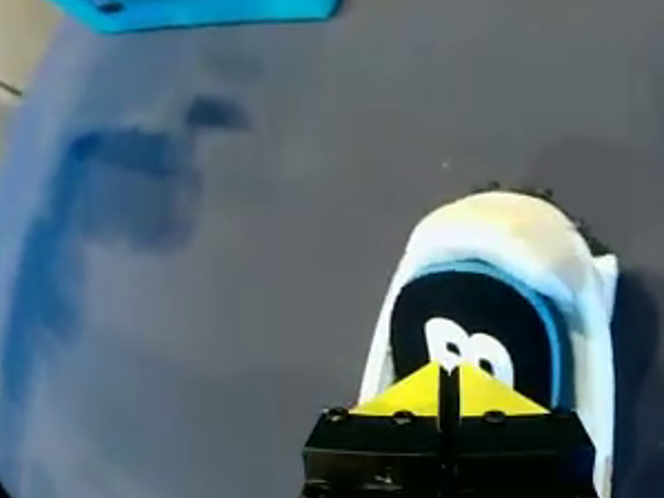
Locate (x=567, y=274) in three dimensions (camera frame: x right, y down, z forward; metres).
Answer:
(0.067, 0.009, 0.122)

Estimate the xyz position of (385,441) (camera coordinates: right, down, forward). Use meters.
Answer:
(0.008, 0.036, 0.083)

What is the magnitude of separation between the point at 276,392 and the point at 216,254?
0.103m

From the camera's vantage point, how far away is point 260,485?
0.284m

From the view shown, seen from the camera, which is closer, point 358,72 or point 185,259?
point 358,72

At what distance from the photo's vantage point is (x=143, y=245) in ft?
1.214

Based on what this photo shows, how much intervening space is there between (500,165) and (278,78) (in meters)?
0.177

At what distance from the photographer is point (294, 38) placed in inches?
12.84

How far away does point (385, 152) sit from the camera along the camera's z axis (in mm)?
272

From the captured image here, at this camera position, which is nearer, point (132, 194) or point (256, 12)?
point (256, 12)

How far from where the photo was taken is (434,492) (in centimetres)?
7.4

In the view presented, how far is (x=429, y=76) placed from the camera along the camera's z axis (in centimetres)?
26.6

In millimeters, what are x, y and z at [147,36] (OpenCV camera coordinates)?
(-207, -210, 434)

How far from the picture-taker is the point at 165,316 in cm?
34.5

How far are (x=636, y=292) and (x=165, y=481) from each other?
358mm

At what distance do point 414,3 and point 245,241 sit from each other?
0.644 ft

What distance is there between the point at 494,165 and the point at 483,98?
4.2 centimetres

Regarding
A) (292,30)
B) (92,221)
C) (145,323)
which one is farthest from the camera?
(92,221)

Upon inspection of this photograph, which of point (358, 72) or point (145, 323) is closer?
point (358, 72)

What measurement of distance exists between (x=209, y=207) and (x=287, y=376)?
0.133m

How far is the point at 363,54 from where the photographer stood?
29.3cm

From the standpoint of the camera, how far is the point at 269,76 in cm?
33.1

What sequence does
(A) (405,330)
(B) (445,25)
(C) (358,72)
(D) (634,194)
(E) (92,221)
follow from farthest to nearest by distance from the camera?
(E) (92,221), (C) (358,72), (B) (445,25), (D) (634,194), (A) (405,330)
